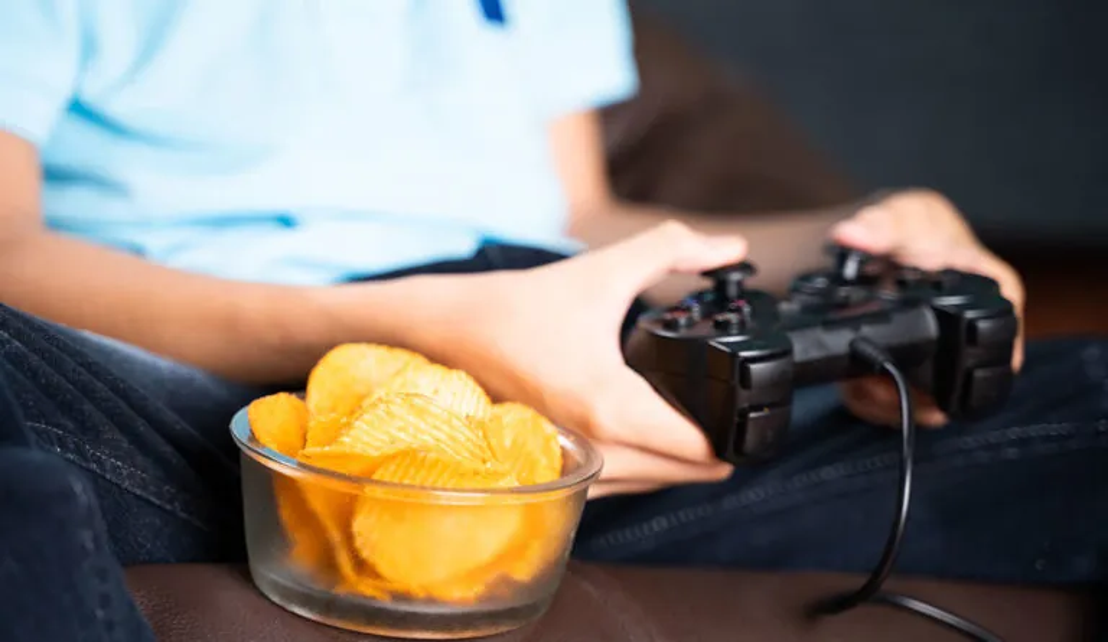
the black game controller at (814, 339) depth from viewpoint = 0.70 metres.
dist the bowl rim at (437, 492) to the black game controller at (814, 339) = 0.19 metres.
the spot at pixel (251, 159) range from camera = 0.79 metres.
farther from viewpoint the bowl rim at (437, 492) vs the spot at pixel (478, 173) = The spot at pixel (478, 173).
distance between the spot at pixel (478, 173) and the spot at pixel (251, 159) = 0.13 metres.
